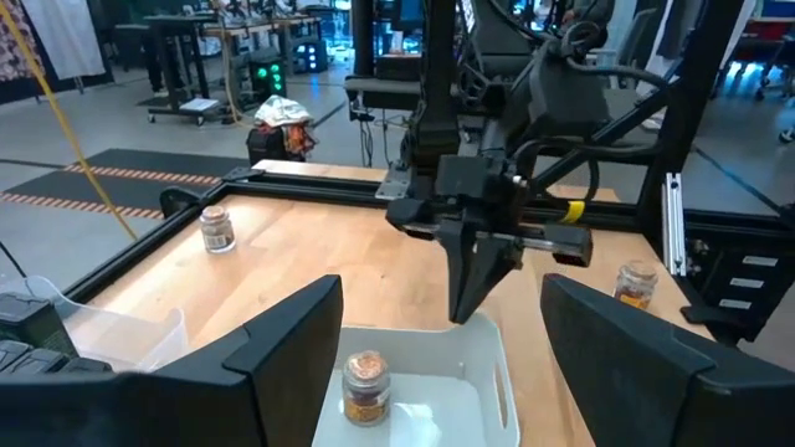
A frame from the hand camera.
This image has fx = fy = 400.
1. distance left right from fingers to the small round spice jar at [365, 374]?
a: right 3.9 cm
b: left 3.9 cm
b
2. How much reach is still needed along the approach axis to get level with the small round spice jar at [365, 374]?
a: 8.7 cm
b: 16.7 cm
b
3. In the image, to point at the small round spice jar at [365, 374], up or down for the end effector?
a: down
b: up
a
